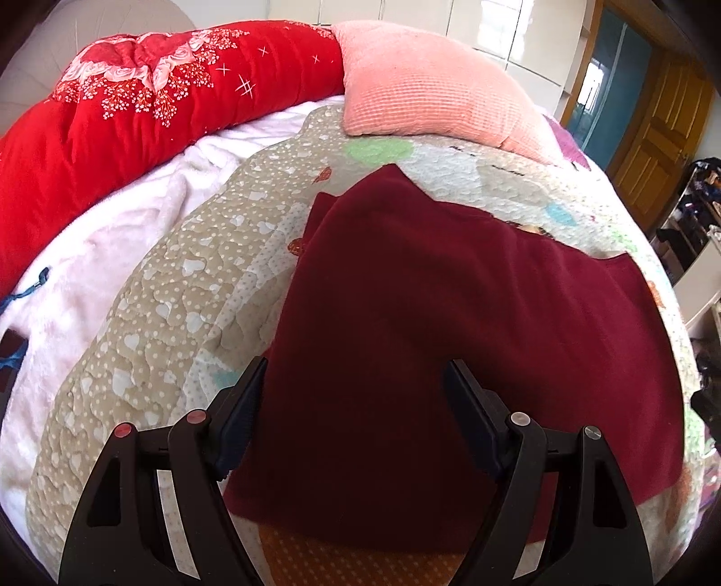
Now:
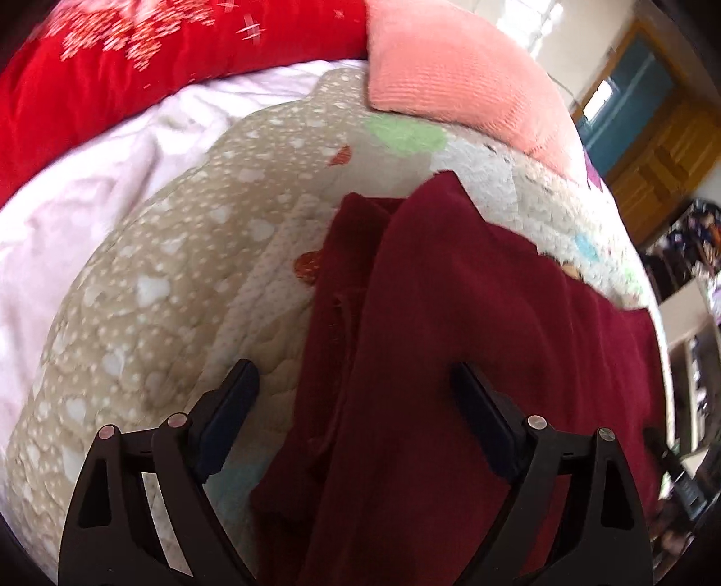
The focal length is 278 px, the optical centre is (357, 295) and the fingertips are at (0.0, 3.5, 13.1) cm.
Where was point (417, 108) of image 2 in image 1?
[385, 128]
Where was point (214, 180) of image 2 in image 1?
[232, 200]
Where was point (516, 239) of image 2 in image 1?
[468, 209]
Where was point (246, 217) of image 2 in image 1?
[255, 220]
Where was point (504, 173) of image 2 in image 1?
[468, 165]
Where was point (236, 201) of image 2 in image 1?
[248, 212]
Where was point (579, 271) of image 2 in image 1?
[548, 233]
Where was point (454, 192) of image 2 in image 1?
[395, 178]
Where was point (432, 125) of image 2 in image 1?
[402, 140]
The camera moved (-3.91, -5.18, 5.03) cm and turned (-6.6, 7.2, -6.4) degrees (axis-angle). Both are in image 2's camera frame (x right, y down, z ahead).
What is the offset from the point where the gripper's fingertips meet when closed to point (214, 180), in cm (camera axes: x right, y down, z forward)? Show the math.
Match in image 1: (232, 200)
Lens distortion: significant, but it mostly cancels in the depth
Corrected for the turn = (232, 200) rotated by (6.6, -7.2, 6.4) degrees = (194, 137)
Disparity in y = 137 - 180 = -43 px
Pixels from centre = 137 - 295 = -158 px
Depth = (focal length * move down - pixels from centre * move ahead) / disparity = (278 * (-5.18) - (-158) * 5.03) / (-43) = (-1440.04 - (-794.74)) / (-43) = -645.3 / (-43) = 15.0 cm
Right of the camera ≈ -9.2 cm
Down from the camera ≈ -7.4 cm
Offset = (right, down, depth) - fingertips = (-9.2, -7.4, 15.0) - (0.0, 3.5, 13.1) = (-9.2, -10.9, 1.9) cm
Between the fingers? no
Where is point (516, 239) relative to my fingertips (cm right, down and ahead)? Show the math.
Match in image 1: (468, 209)
Lens distortion: too large to triangulate
Depth by eye ≈ 17.7 cm
Right of the camera ≈ 11.7 cm
Down from the camera ≈ -4.1 cm
Offset = (right, down, depth) - fingertips = (11.7, -4.1, 17.7) - (0.0, 3.5, 13.1) = (11.7, -7.6, 4.6) cm
Between the fingers? no
